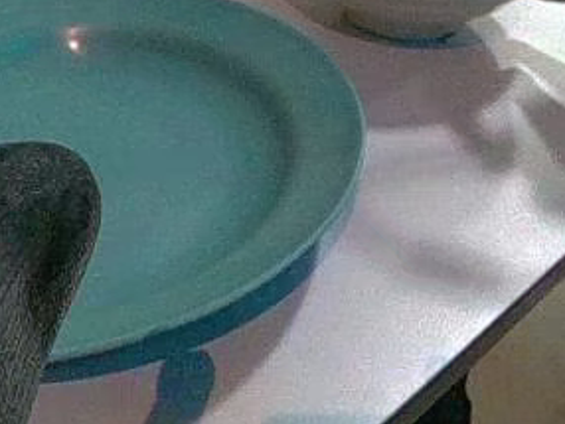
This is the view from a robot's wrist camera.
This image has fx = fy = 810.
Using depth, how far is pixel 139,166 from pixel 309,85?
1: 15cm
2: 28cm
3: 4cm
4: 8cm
4: 8cm
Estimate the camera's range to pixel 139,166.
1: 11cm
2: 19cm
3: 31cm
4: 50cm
3: 31cm
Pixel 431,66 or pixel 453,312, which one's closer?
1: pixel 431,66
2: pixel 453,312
2: pixel 453,312
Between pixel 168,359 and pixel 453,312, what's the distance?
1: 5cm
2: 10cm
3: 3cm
2: 10cm
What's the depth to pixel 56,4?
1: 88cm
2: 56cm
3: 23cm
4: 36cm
4: 36cm
